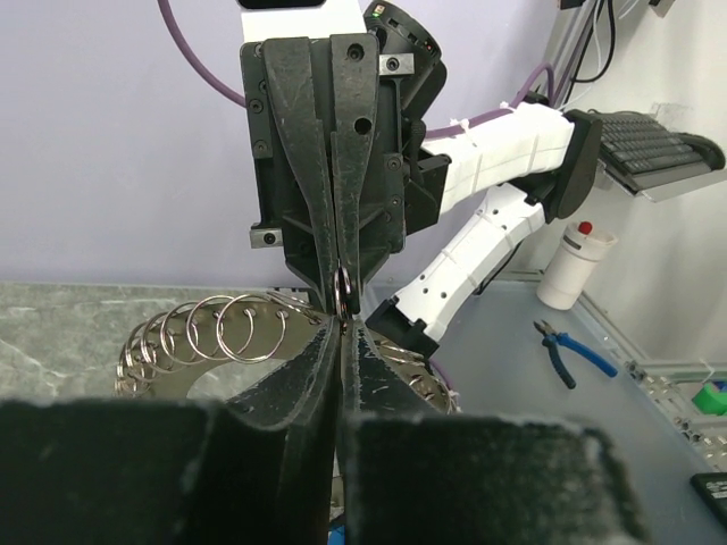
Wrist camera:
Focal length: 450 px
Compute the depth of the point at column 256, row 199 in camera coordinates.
The camera is 0.705 m from the point at column 256, row 199.
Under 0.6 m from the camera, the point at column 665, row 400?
No
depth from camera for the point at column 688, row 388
It's 0.772 m away.
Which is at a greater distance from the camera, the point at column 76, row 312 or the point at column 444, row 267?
The point at column 76, row 312, it's more distant.
